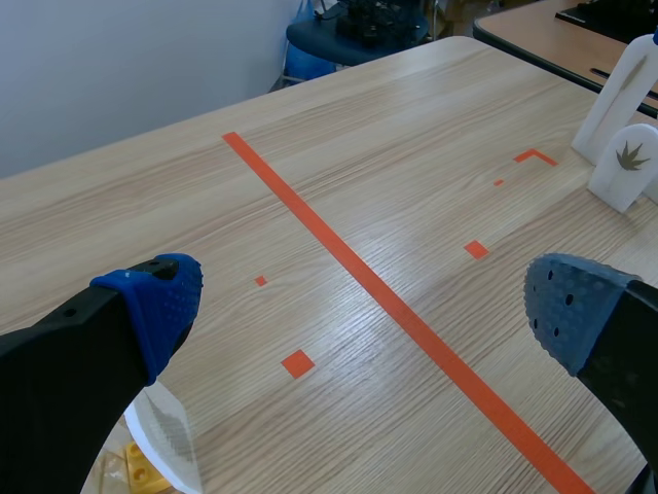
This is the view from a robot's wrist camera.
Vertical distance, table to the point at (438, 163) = 0 mm.
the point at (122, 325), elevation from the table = 230 mm.
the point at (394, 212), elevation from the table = 0 mm.
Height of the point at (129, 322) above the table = 228 mm.
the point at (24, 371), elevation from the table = 245 mm.
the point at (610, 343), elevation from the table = 232 mm.
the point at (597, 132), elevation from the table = 38 mm.
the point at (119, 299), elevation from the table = 234 mm.
